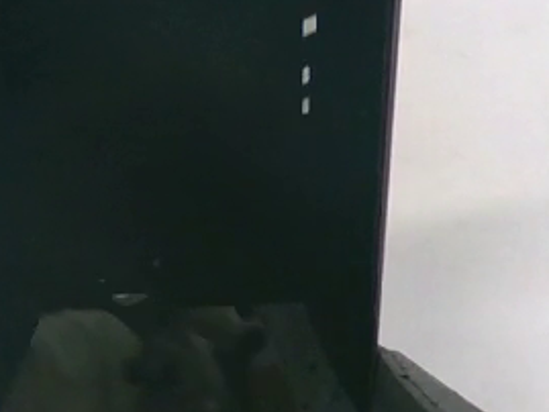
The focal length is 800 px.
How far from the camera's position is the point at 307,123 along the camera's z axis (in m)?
0.115

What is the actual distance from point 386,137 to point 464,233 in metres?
0.233

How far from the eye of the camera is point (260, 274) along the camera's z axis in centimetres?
12.5

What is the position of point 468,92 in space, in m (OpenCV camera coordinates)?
(0.082, -0.048, 0.359)

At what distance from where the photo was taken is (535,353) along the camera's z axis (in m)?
0.321

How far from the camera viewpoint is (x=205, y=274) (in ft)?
0.406

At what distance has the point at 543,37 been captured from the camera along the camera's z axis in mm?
357

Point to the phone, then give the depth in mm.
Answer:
(147, 143), 113 mm

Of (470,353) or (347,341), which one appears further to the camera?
(470,353)

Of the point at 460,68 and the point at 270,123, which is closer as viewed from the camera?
the point at 270,123

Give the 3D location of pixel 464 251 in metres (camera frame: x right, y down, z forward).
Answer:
(0.078, 0.020, 0.340)

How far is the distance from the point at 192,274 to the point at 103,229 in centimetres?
1.6

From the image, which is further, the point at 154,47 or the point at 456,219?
the point at 456,219

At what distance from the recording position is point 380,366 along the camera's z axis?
0.139 metres

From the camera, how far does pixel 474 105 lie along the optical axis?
357mm

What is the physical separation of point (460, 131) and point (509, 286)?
7.0 cm

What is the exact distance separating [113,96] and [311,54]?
0.090ft

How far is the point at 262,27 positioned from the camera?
0.355ft
